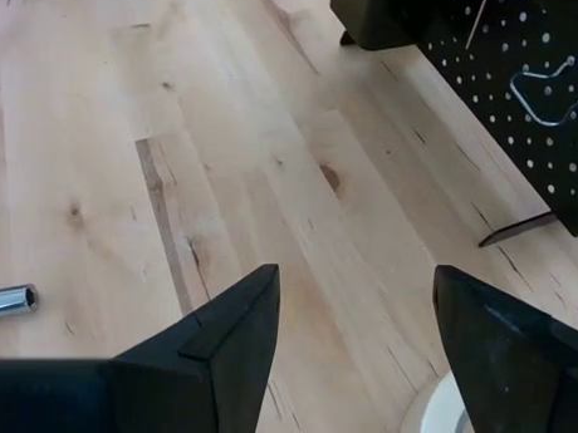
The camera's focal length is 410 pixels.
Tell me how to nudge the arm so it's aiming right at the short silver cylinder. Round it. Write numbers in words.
eight inches to the left; three inches down
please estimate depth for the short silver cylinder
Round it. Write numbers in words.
nine inches
